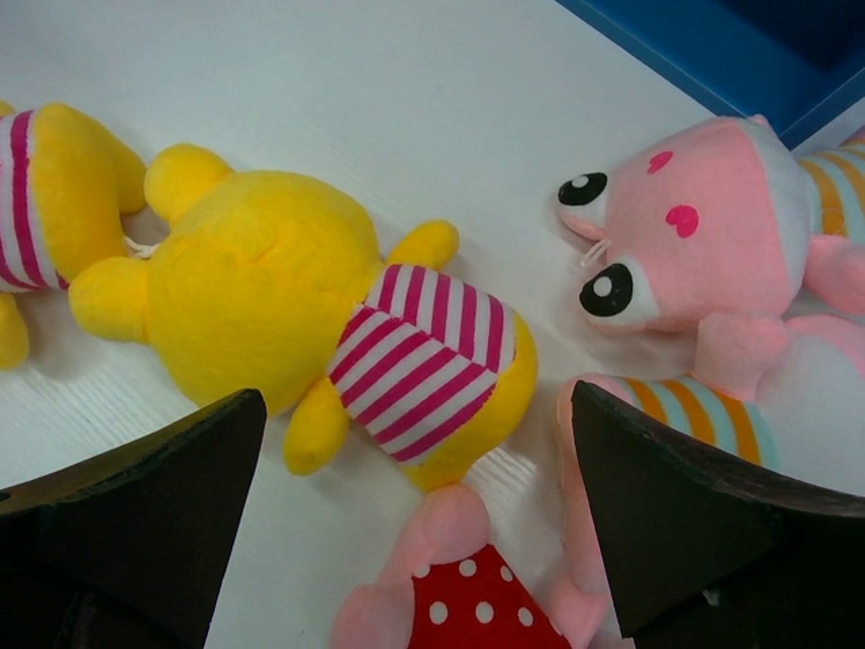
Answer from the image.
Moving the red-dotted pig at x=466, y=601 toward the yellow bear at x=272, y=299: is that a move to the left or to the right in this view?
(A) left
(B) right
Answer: (A) left
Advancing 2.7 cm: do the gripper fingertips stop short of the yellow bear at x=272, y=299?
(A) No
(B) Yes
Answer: (B) Yes
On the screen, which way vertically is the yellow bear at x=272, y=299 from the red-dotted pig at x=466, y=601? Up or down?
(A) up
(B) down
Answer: (A) up
